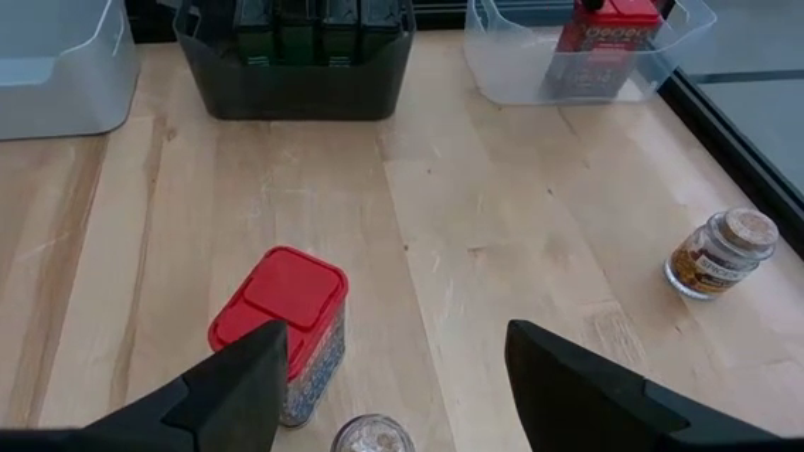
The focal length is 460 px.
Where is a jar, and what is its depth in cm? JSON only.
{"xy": [729, 245], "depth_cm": 28.5}
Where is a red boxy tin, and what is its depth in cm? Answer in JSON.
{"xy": [292, 289], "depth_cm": 22.1}
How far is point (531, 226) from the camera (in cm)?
35.6
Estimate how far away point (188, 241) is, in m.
0.336
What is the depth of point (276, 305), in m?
0.216
